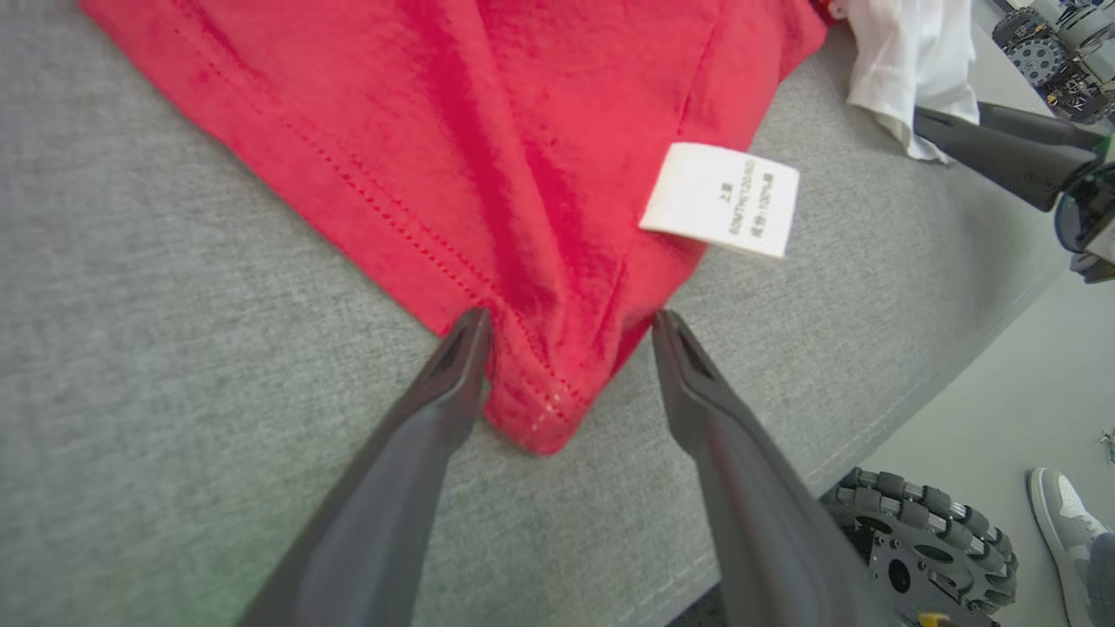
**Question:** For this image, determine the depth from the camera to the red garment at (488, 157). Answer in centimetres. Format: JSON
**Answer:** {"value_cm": 9.7}

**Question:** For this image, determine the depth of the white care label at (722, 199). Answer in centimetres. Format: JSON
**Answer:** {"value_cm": 9.5}

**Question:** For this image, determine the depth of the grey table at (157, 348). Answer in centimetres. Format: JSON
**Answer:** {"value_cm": 7.0}

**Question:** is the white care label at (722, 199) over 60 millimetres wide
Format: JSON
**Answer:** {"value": false}

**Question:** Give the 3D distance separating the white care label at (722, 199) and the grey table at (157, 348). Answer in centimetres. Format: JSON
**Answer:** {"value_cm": 11.3}

